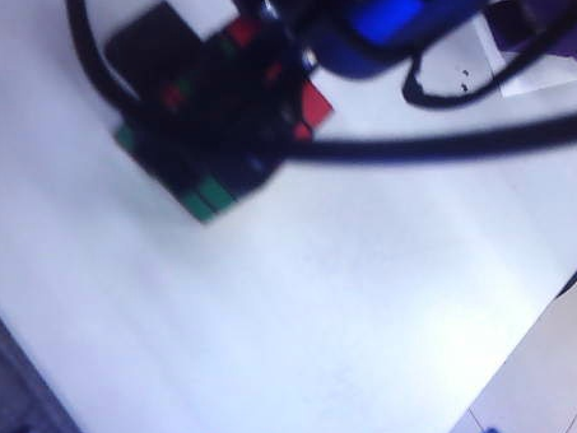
Which of the spot at (415, 33) and the spot at (549, 156) is the camera farther from? Answer in a sentence. From the camera's viewpoint, the farther of the spot at (415, 33) and the spot at (549, 156) is the spot at (549, 156).
Does the spot at (422, 23) sit beyond the 20 centimetres mark from the camera? No.
Please report the distance between the lens and the spot at (69, 229). Answer in a sentence. In this image, the depth of the spot at (69, 229) is roughly 24.0 centimetres.
